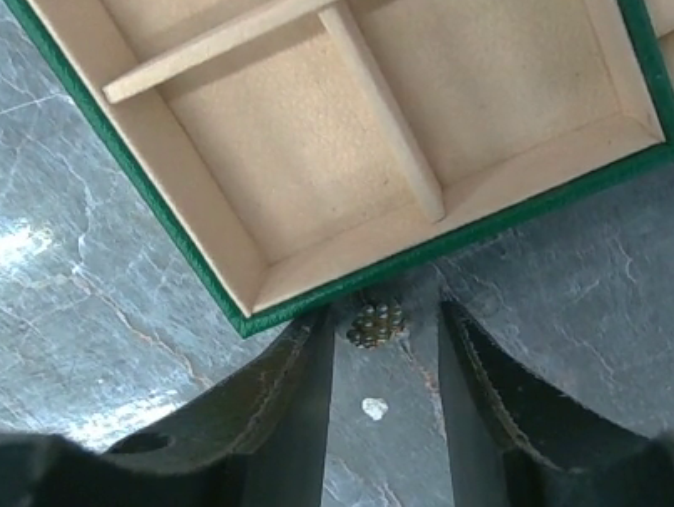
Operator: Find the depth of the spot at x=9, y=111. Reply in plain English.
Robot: The distance from the camera to the spot at x=9, y=111 is 5.5 inches.
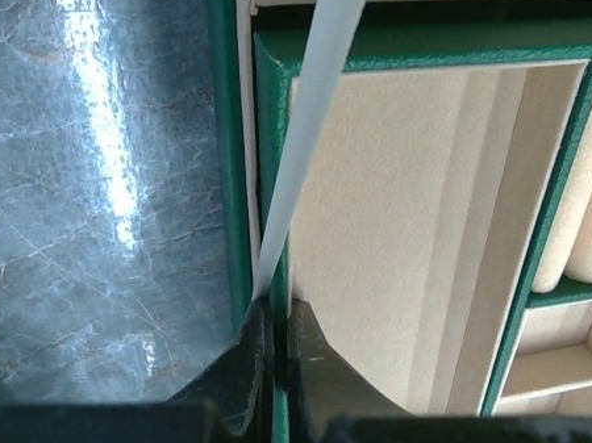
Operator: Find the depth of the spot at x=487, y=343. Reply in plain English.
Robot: The distance from the camera to the spot at x=487, y=343 is 6.1 inches.
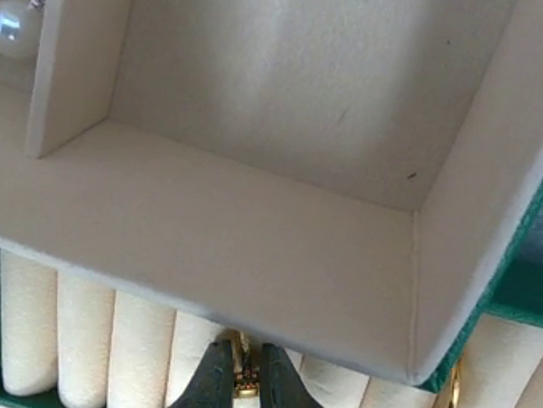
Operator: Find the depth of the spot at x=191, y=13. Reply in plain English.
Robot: The distance from the camera to the spot at x=191, y=13 is 5.2 inches.
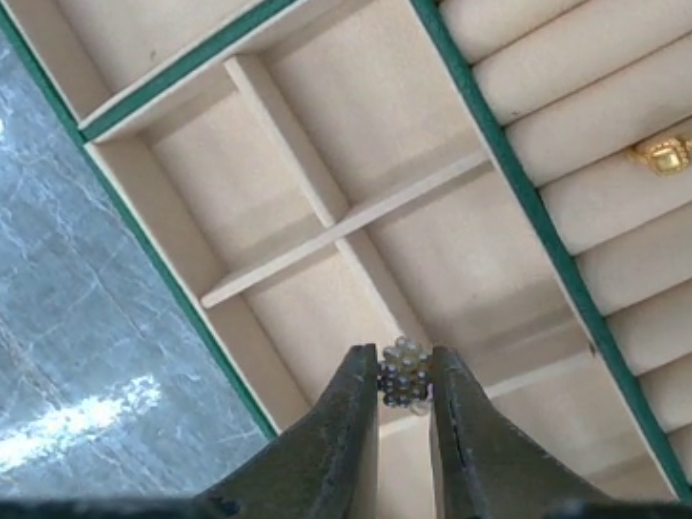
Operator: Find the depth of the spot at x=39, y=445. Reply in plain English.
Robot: The distance from the camera to the spot at x=39, y=445 is 9.6 inches.
